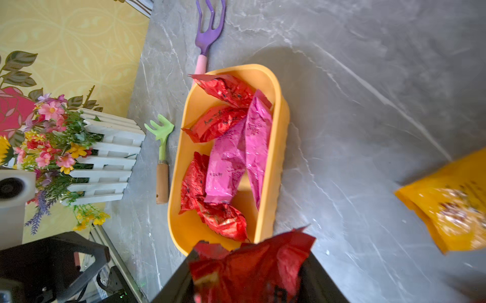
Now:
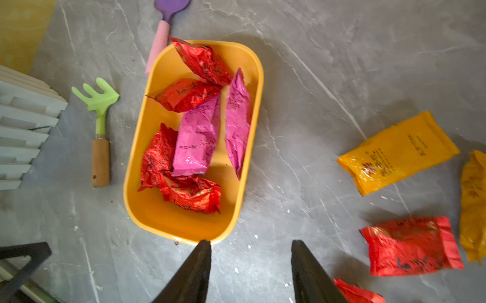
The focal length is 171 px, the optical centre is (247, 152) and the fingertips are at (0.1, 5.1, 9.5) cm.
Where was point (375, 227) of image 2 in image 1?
out of view
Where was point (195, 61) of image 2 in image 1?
[214, 92]
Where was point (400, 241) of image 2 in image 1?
out of view
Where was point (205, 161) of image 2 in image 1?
[230, 189]
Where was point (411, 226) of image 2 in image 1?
out of view
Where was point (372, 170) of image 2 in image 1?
[462, 216]
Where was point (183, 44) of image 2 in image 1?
[202, 79]
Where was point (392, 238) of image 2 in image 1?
out of view
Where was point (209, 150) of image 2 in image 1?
[237, 175]
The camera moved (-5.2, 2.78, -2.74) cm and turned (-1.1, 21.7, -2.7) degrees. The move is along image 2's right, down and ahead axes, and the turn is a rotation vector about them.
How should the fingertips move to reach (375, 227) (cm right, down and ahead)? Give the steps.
In image 1: out of view, so can't triangulate
Depth by eye ≈ 20.9 cm
Right of the camera ≈ 15.7 cm
Down from the camera ≈ 8.7 cm
Offset = (right, down, depth) - fingertips = (15.7, 8.7, 20.9) - (0.1, 5.1, 9.5) = (15.6, 3.6, 11.4) cm
Is that point where the fingertips would close? no
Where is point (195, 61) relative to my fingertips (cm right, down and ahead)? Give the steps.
In image 1: (214, 92)
Lens distortion: small
With the camera's turn undone = (214, 92) rotated by (1.1, -21.7, 2.7) degrees = (141, 75)
Parallax in x = 141 - 195 = -54 px
Pixels from centre = 141 - 247 = -106 px
Depth = (focal length × move right - pixels from centre × move ahead) / parallax = (171 × (-5.2) - (-106) × (-2.74)) / (-54) = (-889.2 - 290.44) / (-54) = -1179.64 / (-54) = 21.8 cm
Right of the camera ≈ -6.7 cm
Down from the camera ≈ -10.8 cm
Offset = (right, down, depth) - fingertips = (-6.7, -10.8, 21.8) - (0.1, 5.1, 9.5) = (-6.8, -15.9, 12.3) cm
Is that point where the fingertips would close? no
